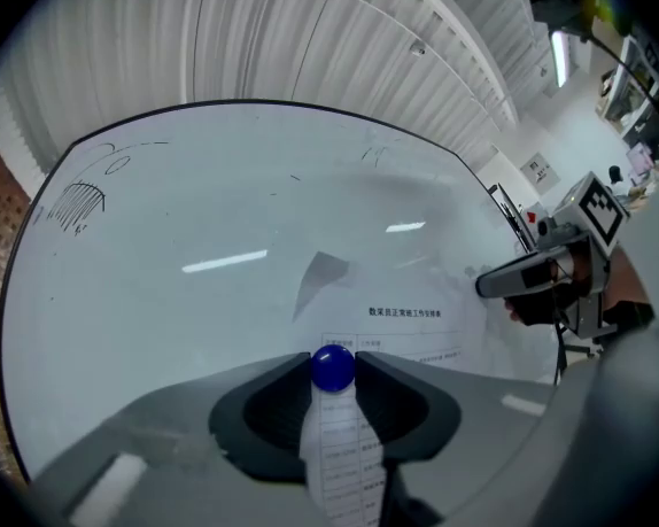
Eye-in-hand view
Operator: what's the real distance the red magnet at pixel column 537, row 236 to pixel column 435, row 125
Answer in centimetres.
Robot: not in view
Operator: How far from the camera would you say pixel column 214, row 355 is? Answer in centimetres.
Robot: 9
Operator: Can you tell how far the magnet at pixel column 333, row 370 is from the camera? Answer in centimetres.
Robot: 10
